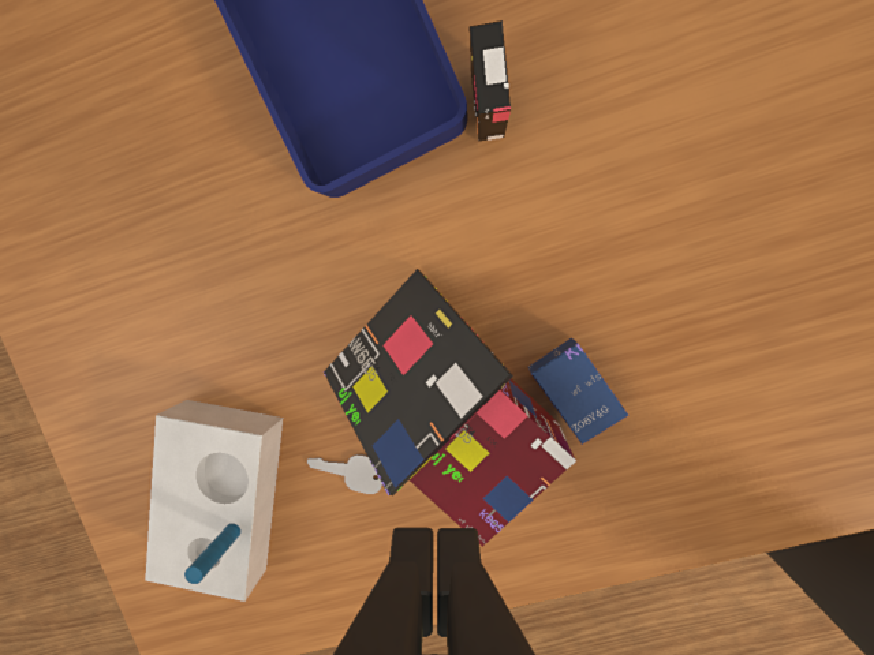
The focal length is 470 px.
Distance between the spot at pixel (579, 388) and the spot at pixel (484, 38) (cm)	18.9
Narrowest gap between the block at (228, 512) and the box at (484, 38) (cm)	21.6
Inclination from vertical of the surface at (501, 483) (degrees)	90
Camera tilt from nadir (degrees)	10
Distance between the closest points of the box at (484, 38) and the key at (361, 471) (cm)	21.0
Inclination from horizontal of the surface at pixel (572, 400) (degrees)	0
